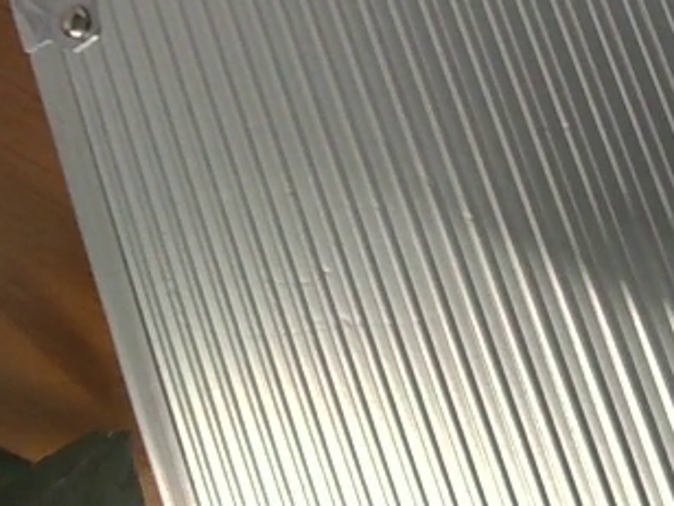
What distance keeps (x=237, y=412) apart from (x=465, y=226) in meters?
0.06

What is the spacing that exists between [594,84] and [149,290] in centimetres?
9.1

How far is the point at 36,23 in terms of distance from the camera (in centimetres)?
17.6

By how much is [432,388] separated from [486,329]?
0.01m

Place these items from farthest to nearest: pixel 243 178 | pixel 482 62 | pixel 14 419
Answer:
pixel 14 419, pixel 243 178, pixel 482 62

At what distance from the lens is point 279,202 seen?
150mm

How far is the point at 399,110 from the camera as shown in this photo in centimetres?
13.8

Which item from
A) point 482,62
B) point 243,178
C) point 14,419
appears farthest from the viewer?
point 14,419

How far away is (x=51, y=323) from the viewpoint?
0.867ft

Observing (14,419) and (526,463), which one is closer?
(526,463)

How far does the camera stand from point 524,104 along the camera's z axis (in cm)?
12.7

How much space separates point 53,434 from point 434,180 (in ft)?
0.58

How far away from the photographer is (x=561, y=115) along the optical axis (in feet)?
0.41

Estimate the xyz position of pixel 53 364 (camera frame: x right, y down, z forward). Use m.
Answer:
(-0.081, 0.032, 0.265)

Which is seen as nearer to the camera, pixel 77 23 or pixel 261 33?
pixel 261 33

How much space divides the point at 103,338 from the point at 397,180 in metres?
0.14

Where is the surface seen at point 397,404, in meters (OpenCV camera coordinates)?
(0.010, 0.024, 0.142)

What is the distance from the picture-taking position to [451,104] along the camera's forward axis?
133mm

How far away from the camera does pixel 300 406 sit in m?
0.15

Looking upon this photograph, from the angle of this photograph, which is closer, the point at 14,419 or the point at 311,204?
the point at 311,204

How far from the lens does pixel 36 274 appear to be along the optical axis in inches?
10.44

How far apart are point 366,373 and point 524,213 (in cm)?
3.8

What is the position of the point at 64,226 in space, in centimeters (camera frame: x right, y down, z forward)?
(-7.7, -0.8, 25.8)
